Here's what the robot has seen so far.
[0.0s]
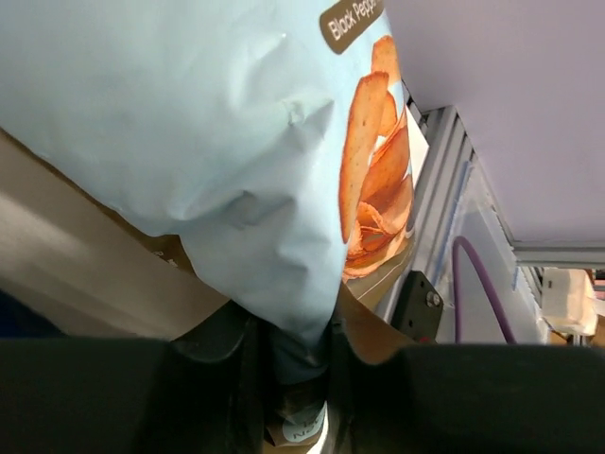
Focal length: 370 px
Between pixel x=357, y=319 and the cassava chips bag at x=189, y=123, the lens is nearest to the cassava chips bag at x=189, y=123.
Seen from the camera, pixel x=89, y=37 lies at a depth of 0.06 m.
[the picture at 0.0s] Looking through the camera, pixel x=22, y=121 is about 0.07 m away.
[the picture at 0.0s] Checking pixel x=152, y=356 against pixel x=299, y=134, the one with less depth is pixel x=152, y=356.
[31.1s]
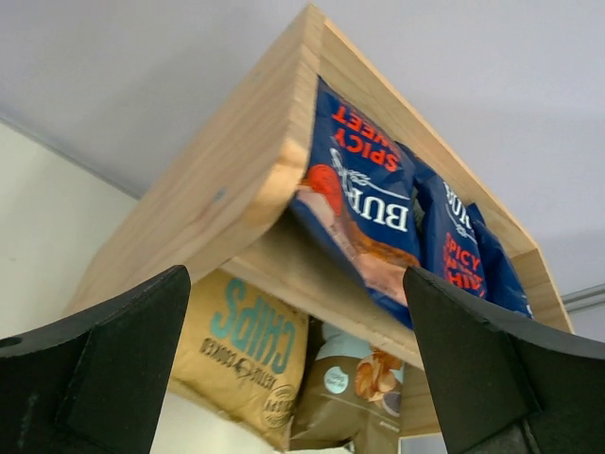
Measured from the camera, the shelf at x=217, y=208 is 0.19 m away.
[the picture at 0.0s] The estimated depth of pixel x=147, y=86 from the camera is 0.07 m.
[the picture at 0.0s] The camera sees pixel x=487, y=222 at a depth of 0.50 m.
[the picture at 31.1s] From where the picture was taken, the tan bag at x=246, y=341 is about 0.33 m away.
